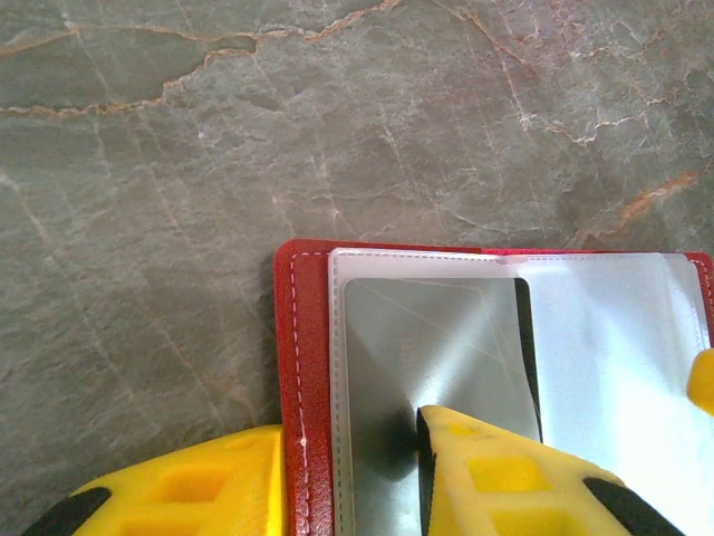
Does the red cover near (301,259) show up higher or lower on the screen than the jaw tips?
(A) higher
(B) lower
A
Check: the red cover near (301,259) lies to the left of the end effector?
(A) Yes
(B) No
A
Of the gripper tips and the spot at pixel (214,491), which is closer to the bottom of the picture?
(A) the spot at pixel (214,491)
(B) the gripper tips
A
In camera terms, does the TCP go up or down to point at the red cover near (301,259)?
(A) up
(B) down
A
